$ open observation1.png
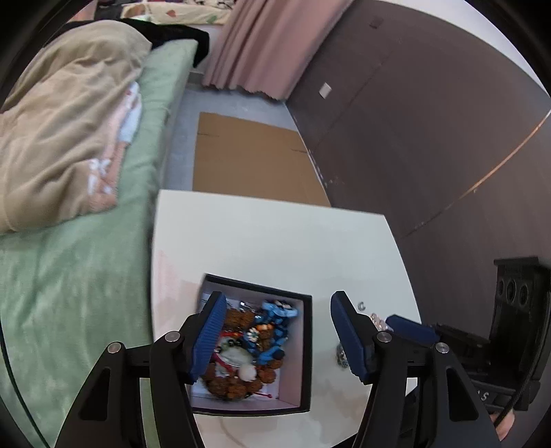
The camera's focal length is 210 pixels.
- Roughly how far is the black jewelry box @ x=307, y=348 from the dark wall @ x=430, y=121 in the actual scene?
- 872 mm
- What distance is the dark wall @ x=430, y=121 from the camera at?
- 555 mm
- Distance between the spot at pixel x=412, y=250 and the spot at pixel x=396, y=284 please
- 434 mm
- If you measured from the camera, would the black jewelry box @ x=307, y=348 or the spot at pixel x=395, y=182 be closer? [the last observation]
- the black jewelry box @ x=307, y=348
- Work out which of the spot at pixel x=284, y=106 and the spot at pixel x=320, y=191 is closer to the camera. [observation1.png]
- the spot at pixel x=320, y=191
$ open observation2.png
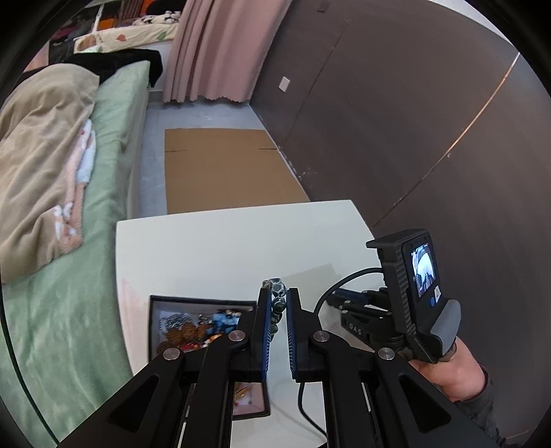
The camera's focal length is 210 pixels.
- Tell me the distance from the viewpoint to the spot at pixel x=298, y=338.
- 81 mm
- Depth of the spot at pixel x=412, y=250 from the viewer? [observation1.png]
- 681 mm
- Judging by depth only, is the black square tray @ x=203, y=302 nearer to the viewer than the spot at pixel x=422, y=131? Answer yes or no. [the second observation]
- yes
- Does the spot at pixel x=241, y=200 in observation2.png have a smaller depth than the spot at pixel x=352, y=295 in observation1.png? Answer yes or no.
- no
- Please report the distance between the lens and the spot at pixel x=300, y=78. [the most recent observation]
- 952 mm
